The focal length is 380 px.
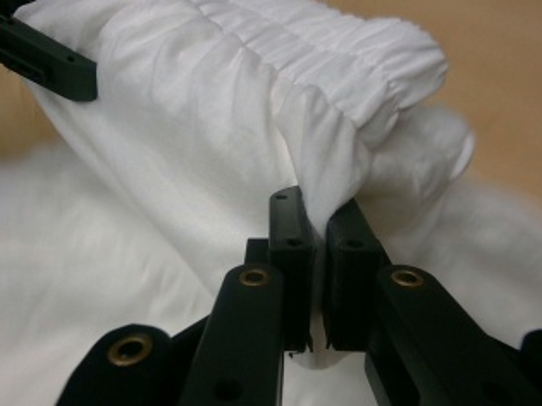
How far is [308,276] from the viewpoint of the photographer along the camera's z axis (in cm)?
7.8

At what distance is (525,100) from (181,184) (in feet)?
0.77

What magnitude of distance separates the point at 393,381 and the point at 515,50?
295 mm

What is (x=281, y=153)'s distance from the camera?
113mm

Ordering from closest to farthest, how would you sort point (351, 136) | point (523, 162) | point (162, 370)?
point (162, 370), point (351, 136), point (523, 162)

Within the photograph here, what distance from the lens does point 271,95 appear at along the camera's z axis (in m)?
0.12

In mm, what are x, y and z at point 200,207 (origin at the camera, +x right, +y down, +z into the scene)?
(-27, 2, 141)

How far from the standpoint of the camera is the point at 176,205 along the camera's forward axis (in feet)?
0.48

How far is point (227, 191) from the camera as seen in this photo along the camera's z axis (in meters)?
0.13

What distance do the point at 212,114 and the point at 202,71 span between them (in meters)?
0.02

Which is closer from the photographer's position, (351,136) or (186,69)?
(351,136)

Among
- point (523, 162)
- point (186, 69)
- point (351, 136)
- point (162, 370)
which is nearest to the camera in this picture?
point (162, 370)

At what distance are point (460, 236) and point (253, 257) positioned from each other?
0.512 feet

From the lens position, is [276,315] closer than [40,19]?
Yes

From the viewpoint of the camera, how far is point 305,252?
0.08 m

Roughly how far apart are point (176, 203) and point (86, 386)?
0.328ft

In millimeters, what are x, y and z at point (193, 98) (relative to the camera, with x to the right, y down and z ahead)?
(-27, -37, 131)

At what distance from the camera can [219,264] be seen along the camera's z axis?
13.2cm

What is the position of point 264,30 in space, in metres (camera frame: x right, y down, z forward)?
(-0.003, -0.074, 0.160)

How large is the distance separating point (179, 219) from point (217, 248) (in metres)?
0.02

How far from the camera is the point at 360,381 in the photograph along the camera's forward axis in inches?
7.19

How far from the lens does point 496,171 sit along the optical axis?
0.729 ft

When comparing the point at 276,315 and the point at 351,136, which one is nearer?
the point at 276,315
